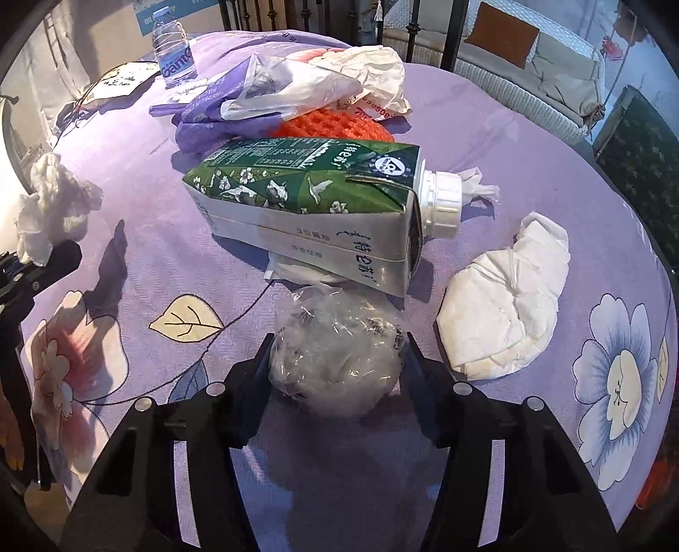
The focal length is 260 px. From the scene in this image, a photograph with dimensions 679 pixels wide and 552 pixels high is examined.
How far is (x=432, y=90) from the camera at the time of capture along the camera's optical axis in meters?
0.20

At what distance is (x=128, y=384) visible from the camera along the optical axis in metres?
0.11

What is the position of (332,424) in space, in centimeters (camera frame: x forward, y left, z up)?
(10.6, 0.4, -6.8)

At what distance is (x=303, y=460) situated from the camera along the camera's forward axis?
0.320 feet

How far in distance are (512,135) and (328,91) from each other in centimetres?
17.5

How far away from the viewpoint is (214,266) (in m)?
0.14

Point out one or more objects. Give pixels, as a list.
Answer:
- balled clear plastic wrap [335, 353]

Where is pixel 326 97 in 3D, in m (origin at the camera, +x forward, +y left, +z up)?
(0.109, 0.007, 0.089)

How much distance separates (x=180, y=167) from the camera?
0.589 feet

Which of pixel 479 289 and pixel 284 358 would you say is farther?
pixel 479 289

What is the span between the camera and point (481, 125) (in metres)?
0.18

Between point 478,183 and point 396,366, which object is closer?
point 396,366

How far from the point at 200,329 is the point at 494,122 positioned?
28.0cm

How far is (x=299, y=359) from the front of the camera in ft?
0.30

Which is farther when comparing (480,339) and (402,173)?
(480,339)

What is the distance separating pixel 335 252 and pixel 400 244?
0.083 feet

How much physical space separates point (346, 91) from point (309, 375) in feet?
0.46

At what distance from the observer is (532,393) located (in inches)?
4.06
